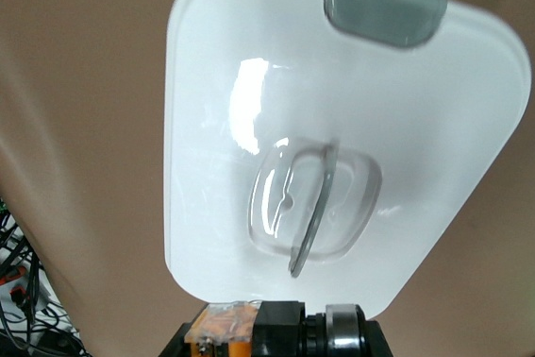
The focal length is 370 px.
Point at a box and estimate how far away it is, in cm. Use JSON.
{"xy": [416, 95], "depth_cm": 23.1}
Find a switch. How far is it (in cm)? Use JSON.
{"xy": [251, 356], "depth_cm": 12.8}
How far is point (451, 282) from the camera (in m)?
0.603
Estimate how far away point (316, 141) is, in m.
0.257
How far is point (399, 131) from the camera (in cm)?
24.9
